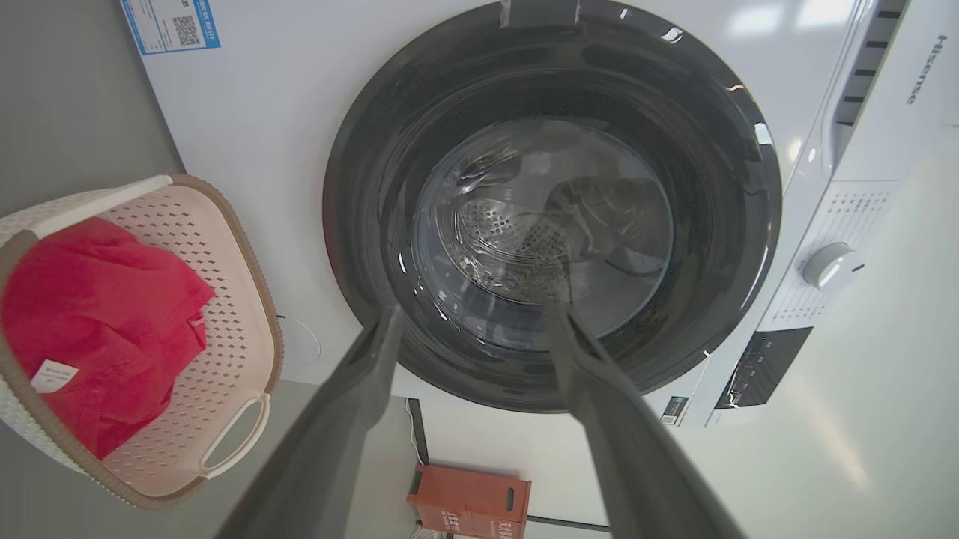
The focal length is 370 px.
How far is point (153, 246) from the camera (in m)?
0.37
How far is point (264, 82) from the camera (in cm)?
40.2
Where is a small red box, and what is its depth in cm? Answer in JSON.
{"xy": [467, 497], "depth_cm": 130.0}
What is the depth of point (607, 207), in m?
0.42
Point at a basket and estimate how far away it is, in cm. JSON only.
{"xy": [240, 323], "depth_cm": 46.7}
